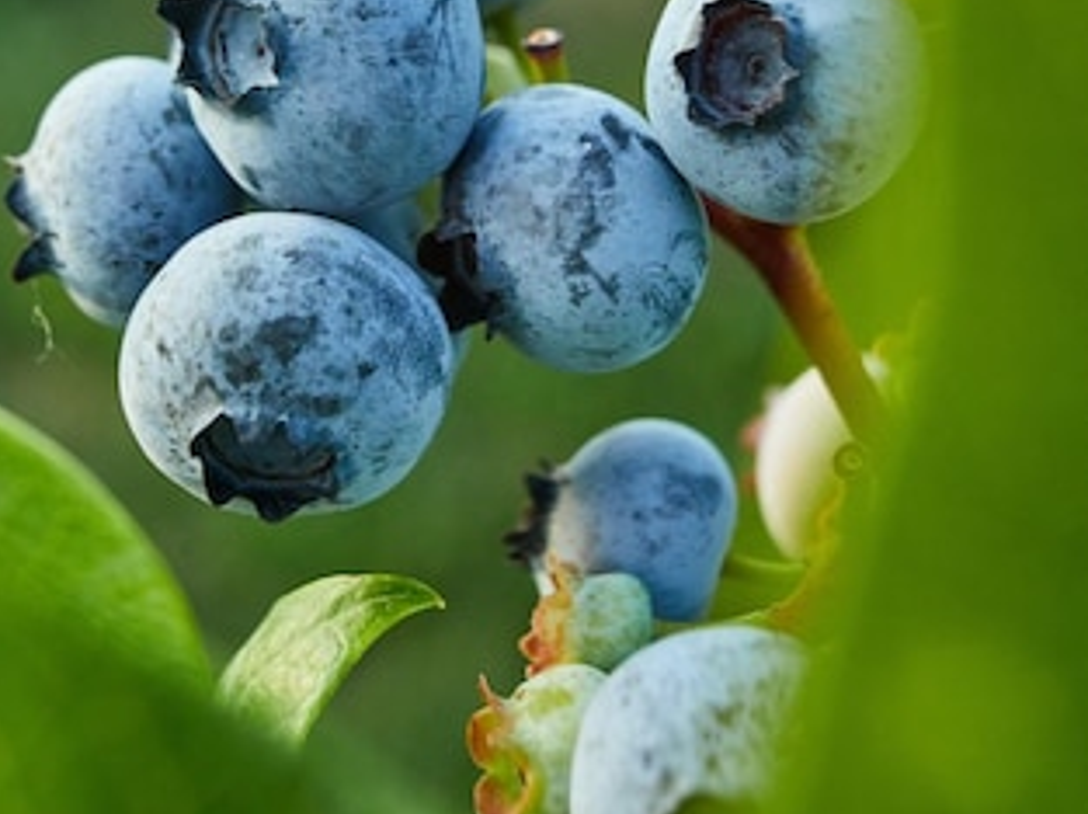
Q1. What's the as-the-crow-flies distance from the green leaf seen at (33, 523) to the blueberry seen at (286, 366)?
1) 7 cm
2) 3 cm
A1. 2

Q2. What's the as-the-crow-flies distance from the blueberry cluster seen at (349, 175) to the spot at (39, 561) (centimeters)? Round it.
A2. 4 cm

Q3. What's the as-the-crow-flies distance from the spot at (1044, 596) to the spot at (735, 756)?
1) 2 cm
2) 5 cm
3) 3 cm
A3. 3

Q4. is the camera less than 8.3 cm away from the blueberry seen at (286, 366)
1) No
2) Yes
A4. 1

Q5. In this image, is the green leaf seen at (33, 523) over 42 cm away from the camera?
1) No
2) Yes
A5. 1

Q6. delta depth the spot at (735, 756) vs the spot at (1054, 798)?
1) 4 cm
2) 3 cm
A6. 2

